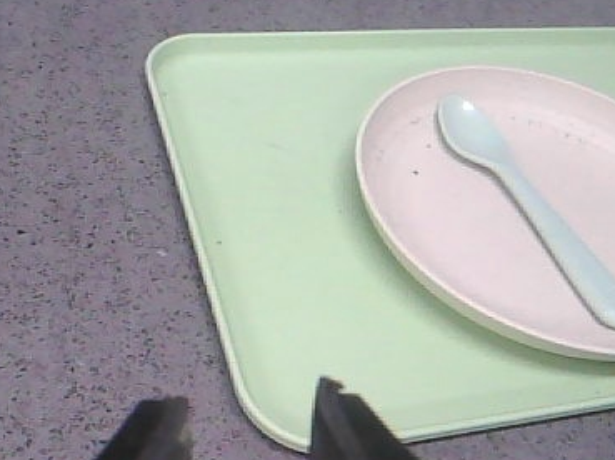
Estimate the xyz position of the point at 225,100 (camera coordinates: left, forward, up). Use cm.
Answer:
(4.5, 45.4, 7.2)

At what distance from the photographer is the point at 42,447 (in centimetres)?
29.5

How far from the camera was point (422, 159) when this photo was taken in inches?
17.70

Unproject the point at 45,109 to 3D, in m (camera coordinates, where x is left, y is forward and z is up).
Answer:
(0.137, 0.422, 0.063)

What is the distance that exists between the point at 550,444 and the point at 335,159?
179 mm

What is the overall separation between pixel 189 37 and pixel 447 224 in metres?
0.181

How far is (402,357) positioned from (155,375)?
107 mm

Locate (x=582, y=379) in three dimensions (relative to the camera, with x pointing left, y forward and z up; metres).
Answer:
(-0.121, 0.370, -0.066)

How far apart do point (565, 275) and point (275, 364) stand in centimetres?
15.6

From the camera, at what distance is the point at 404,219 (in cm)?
41.4

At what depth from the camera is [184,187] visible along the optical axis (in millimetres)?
383

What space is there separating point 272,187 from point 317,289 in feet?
0.219

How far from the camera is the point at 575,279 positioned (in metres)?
0.399

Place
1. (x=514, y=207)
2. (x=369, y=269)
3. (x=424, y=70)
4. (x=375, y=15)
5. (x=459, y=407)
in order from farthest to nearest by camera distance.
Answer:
(x=375, y=15)
(x=424, y=70)
(x=514, y=207)
(x=369, y=269)
(x=459, y=407)

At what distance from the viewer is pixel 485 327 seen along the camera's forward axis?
0.362 meters

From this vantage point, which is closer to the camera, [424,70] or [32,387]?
[32,387]

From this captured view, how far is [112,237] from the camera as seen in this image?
1.218 feet

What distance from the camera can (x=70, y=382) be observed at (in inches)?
12.44

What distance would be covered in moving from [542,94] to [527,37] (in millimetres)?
84

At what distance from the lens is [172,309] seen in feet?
1.150

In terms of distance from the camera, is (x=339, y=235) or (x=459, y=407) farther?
(x=339, y=235)

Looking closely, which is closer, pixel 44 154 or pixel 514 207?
pixel 44 154

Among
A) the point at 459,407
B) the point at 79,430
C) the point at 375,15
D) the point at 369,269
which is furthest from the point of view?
the point at 375,15
